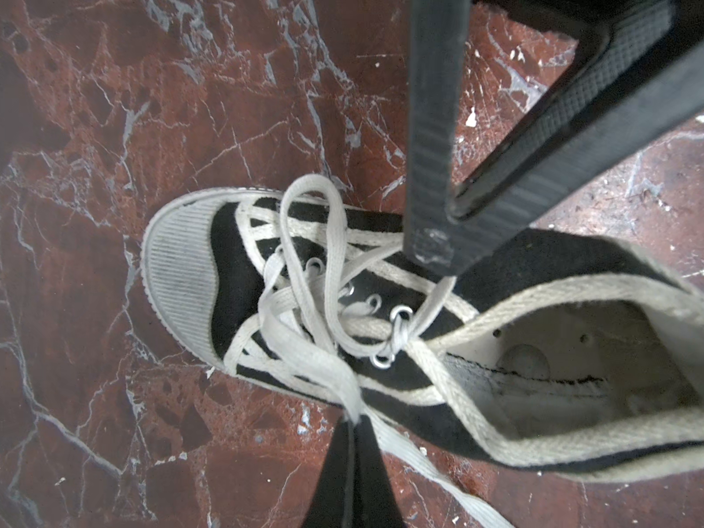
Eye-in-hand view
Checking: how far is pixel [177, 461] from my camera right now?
Approx. 20.5 cm
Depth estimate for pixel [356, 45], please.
Approx. 15.4 cm
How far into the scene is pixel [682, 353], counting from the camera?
Approx. 9.2 cm
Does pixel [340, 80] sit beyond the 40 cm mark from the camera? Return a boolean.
False
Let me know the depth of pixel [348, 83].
Approx. 15.7 cm
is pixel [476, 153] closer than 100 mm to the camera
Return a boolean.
False
